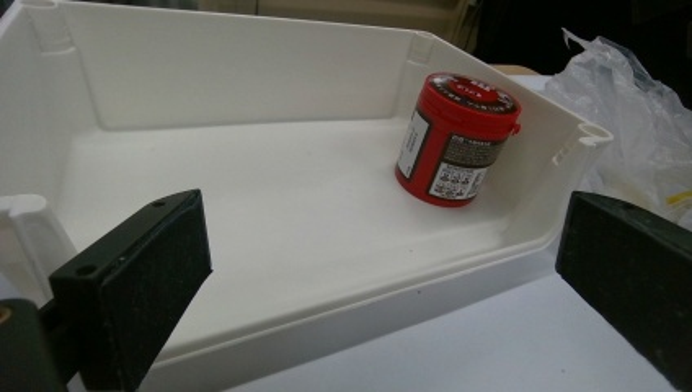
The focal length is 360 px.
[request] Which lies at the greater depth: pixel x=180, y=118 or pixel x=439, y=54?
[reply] Pixel x=439, y=54
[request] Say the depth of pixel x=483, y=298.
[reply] 19.6 cm
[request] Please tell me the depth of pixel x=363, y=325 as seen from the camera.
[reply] 17.0 cm
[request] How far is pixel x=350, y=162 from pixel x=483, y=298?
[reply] 13.6 cm
